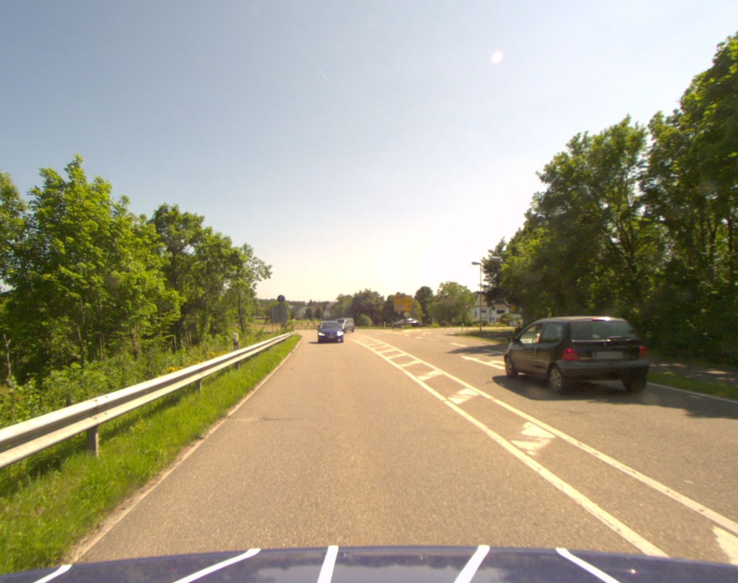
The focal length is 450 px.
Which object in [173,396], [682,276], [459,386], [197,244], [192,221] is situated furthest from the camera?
[197,244]

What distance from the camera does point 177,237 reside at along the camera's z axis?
25646 millimetres

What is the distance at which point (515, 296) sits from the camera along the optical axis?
47840mm

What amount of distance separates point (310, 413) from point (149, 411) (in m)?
2.87

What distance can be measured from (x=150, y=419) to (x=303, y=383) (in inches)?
199

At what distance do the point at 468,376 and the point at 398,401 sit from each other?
3.76 m

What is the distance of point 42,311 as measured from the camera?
16.8 metres

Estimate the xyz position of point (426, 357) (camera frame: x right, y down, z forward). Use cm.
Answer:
(216, 260, 1739)

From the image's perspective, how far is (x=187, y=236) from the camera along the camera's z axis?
85.2 ft

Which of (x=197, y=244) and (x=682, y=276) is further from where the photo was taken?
(x=197, y=244)

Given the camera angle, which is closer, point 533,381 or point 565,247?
point 533,381

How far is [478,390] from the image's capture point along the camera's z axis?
955 cm

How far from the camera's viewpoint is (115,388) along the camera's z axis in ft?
38.0

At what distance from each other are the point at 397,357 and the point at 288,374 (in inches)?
210

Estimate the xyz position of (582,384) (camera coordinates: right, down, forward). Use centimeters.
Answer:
(348, 155, 757)

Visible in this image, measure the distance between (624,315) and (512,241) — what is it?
23907 millimetres

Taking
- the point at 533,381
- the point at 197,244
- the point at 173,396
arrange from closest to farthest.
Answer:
the point at 173,396 → the point at 533,381 → the point at 197,244

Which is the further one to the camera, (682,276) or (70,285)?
(682,276)

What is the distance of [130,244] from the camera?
1787 centimetres

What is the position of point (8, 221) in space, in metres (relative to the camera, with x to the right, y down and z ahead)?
(-12.71, -2.45, 14.90)

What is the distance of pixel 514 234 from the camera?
1920 inches

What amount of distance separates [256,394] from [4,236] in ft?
38.4

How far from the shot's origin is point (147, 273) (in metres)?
18.6
